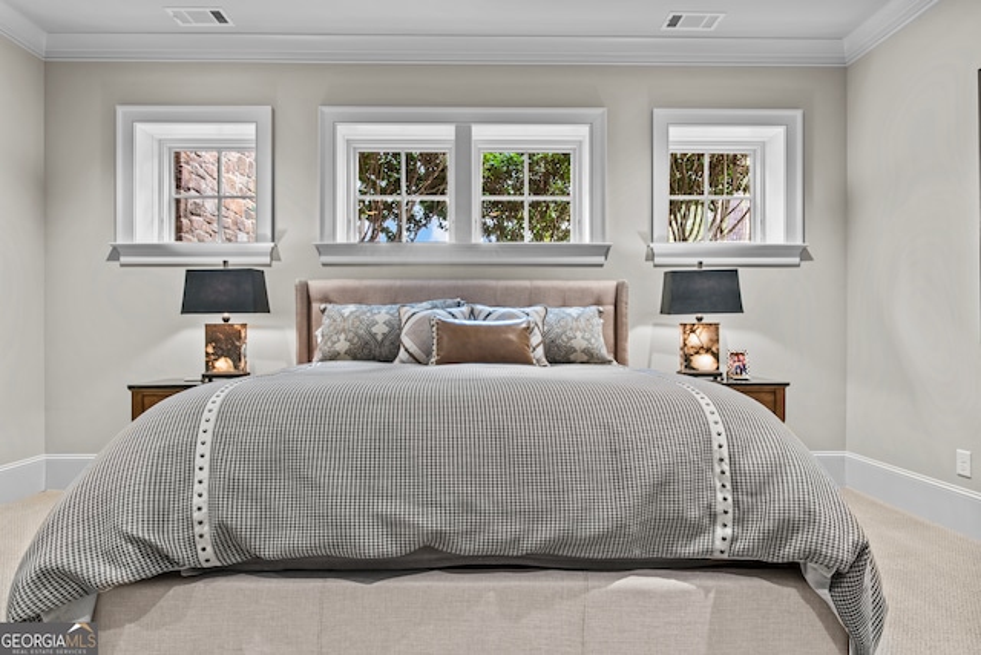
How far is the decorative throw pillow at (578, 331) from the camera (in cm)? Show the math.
Edges: (542, 334), (604, 334)
Physical span: about 30.5 cm
Span in the image = 604 - 542 = 62 px
Focal length: about 700 px
Distance = focal length * physical span / span in the image = 700 * 30.5 / 62 = 344.4 cm
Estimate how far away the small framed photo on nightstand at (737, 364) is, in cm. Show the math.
Edges: (737, 350), (737, 380)
Physical span: about 15.8 cm
Span in the image = 380 - 350 = 30 px
Distance = focal length * physical span / span in the image = 700 * 15.8 / 30 = 368.7 cm
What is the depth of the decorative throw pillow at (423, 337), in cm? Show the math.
Edges: (400, 315), (470, 315)
Physical span: about 33.0 cm
Span in the image = 470 - 400 = 70 px
Distance = focal length * physical span / span in the image = 700 * 33.0 / 70 = 330.0 cm
